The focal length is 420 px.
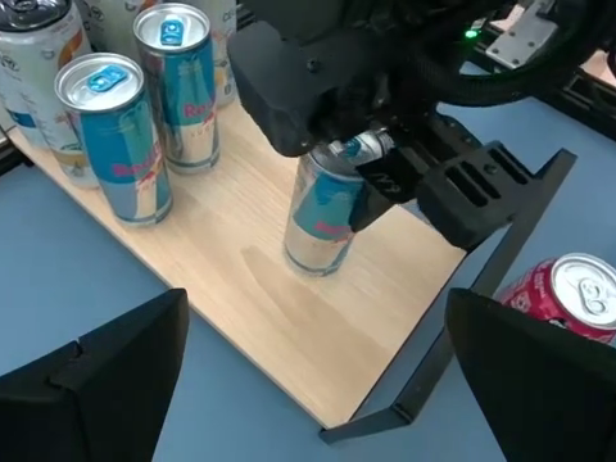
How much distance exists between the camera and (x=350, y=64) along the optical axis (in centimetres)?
15.7

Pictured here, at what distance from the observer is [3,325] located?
1.062 feet

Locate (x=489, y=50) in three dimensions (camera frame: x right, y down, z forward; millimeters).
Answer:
(243, -242, 574)

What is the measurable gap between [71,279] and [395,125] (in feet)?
1.026

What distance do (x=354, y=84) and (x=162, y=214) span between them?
232 mm

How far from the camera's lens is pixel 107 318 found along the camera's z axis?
0.344 m

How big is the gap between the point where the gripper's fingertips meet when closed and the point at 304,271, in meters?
0.239

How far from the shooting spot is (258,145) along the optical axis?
1.363ft

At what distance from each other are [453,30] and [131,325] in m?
0.141

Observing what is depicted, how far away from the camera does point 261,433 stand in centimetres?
32.3

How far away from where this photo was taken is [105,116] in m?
0.240

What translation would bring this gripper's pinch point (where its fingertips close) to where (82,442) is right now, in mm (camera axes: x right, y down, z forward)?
(-35, 11, -52)

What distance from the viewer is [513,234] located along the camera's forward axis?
22.5 cm

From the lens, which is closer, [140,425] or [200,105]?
[140,425]

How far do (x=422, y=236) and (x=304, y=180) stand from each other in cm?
19.2

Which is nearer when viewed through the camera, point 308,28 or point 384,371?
point 308,28

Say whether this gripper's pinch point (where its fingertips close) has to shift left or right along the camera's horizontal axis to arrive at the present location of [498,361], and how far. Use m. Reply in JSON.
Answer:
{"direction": "right", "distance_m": 0.037}

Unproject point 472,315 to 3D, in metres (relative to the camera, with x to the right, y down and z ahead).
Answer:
(0.037, 0.019, 0.097)

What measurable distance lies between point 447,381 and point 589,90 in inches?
17.65

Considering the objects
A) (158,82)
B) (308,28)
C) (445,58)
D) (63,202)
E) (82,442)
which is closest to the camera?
(82,442)

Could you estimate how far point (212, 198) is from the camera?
0.374 meters

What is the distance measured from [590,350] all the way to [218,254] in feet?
1.012

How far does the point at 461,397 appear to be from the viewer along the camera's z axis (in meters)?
0.369

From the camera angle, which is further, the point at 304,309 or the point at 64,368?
the point at 304,309

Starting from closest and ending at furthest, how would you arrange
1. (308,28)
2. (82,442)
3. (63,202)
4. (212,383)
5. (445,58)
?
(82,442), (308,28), (445,58), (212,383), (63,202)

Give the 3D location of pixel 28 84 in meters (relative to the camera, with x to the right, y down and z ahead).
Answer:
(-0.185, -0.098, 0.262)

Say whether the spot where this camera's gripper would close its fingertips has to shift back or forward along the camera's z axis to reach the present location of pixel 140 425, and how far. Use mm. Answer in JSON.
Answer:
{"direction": "back", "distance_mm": 34}
